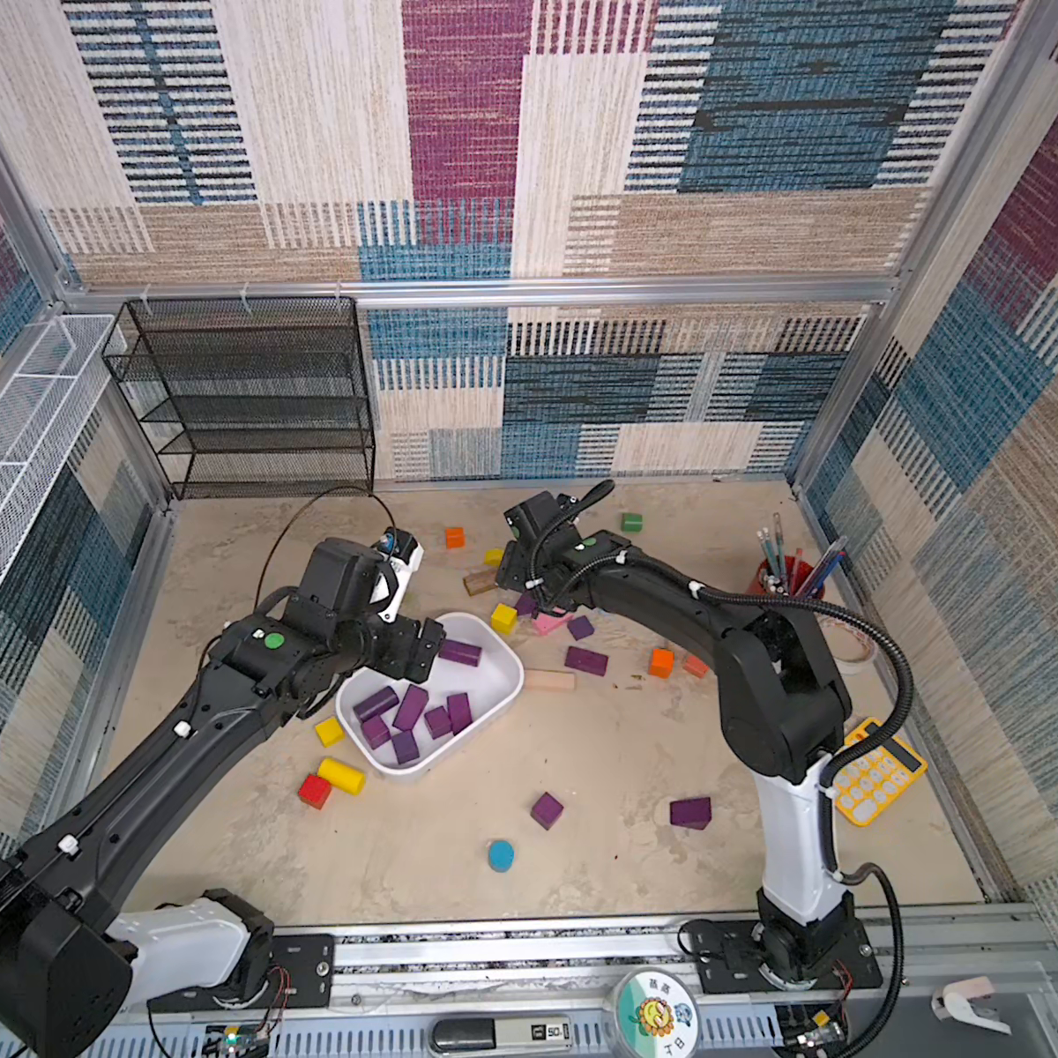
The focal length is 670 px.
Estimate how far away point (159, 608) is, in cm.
108.6
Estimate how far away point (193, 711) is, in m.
0.489
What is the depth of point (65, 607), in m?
0.975
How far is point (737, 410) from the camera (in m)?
1.163
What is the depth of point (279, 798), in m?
0.878
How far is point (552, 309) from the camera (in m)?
1.010
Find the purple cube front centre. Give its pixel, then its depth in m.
(547, 810), 0.845 m
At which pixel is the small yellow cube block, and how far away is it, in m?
(329, 734), 0.913 m
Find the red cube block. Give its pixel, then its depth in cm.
(315, 790), 87.1 cm
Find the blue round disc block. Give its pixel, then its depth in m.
(501, 854), 0.805 m
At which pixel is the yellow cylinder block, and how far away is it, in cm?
(352, 780), 87.2 cm
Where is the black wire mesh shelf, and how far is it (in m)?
(206, 376), 1.080 m
